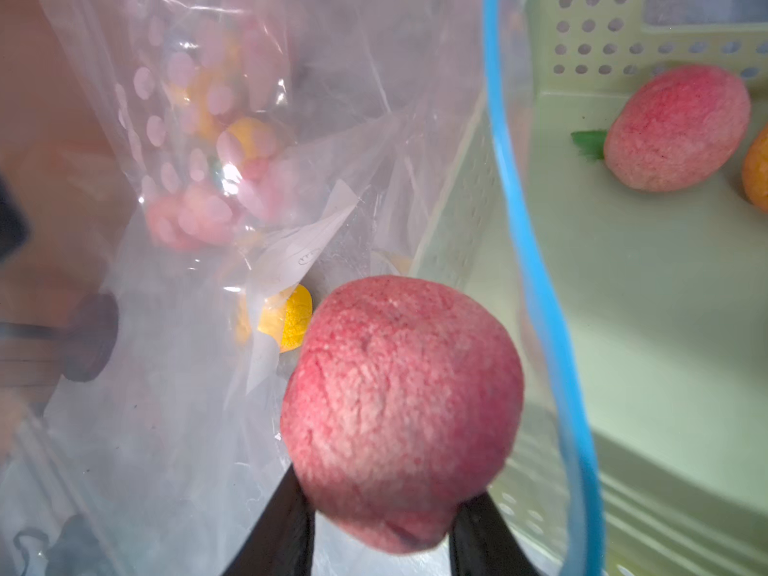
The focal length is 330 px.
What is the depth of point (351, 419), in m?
0.069
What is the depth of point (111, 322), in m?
0.444
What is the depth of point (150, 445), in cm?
36.7
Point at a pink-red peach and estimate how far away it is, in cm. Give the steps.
Position in the image: (400, 402)
Edges: (290, 376), (510, 452)
Size in pixels = √((510 − 290)² + (452 − 376)²) = 233 px
Real size ≈ 5.2 cm
Depth = focal length × real size ÷ size in pixels = 330 × 5.2 ÷ 233 = 7.4 cm
